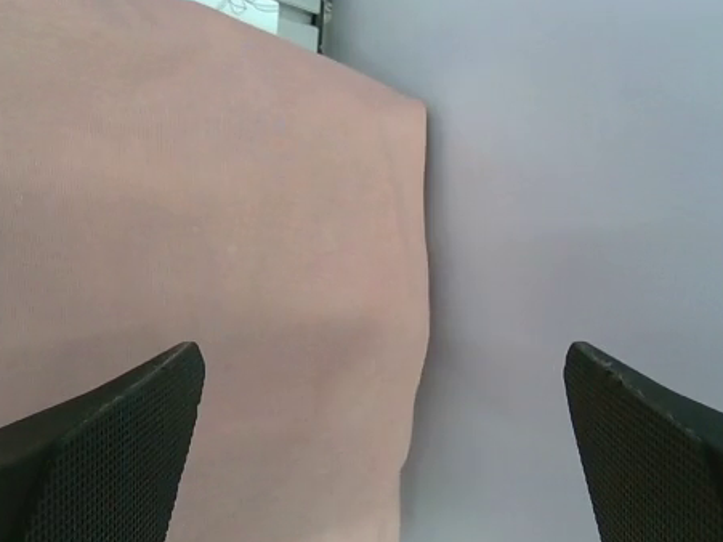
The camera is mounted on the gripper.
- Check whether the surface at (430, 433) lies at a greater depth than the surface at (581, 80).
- yep
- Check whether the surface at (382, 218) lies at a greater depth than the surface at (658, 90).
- yep
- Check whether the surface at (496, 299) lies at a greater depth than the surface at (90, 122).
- yep
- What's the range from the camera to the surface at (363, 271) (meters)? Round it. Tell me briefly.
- That's 0.25 meters.
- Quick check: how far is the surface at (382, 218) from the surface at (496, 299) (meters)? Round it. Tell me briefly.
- Around 0.06 meters.
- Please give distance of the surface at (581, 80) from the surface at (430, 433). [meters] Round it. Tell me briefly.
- 0.16 meters
